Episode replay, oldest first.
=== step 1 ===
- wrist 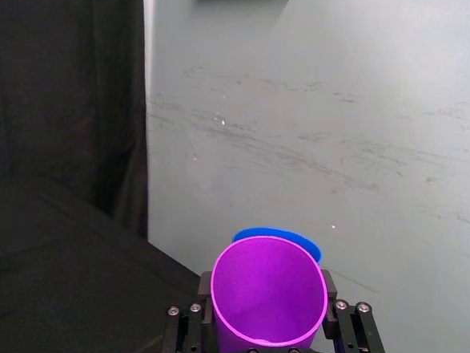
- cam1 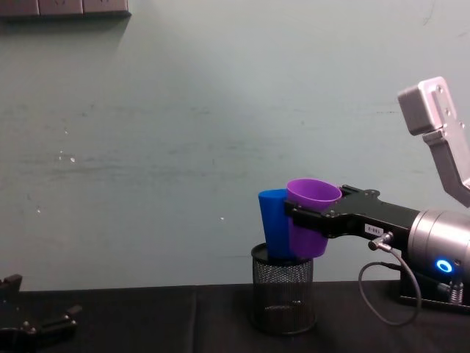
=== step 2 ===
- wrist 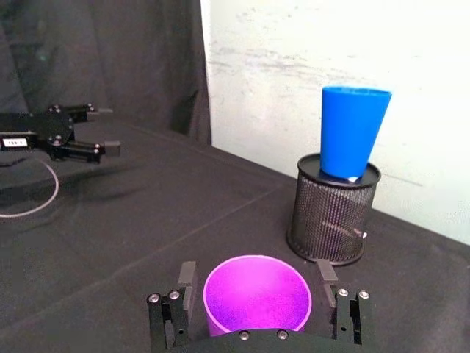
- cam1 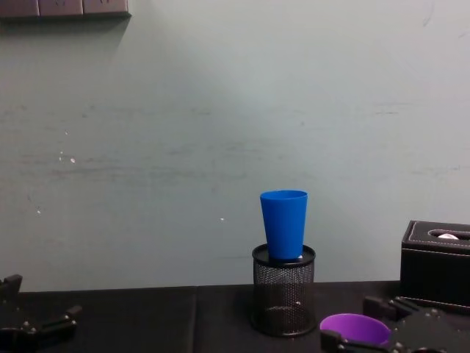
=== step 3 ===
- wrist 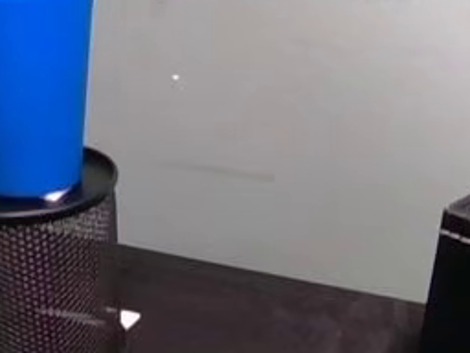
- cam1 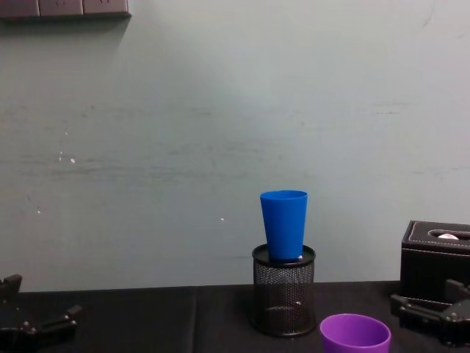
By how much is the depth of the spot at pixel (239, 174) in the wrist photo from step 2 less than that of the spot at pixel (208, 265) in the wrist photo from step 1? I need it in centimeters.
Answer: 36.5
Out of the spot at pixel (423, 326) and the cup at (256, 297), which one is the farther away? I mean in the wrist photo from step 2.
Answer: spot at pixel (423, 326)
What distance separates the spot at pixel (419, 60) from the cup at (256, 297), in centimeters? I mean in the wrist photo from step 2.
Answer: 57.8
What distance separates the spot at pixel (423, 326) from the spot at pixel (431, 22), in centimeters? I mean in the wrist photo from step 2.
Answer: 53.5
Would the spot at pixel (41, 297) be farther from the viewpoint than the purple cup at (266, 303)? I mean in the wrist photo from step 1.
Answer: yep
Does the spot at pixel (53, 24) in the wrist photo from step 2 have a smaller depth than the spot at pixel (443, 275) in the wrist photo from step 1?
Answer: nope
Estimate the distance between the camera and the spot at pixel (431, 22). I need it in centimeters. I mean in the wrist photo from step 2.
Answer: 52.4
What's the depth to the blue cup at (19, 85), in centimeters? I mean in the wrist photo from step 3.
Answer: 26.9
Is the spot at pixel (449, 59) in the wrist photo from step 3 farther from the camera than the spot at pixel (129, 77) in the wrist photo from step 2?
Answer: nope
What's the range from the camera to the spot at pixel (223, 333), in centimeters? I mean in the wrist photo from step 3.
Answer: 37.5
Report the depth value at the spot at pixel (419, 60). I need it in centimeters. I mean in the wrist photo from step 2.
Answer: 55.2
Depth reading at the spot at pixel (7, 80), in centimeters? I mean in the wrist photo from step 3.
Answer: 26.7
